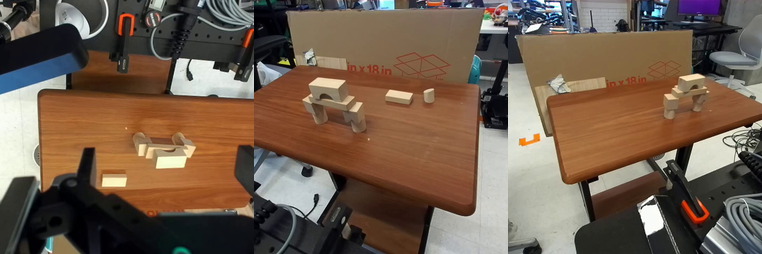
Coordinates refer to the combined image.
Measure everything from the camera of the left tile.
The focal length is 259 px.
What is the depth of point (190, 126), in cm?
63.3
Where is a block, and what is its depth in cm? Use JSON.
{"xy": [170, 161], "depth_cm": 54.9}
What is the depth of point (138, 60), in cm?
88.8
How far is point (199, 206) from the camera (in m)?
0.813
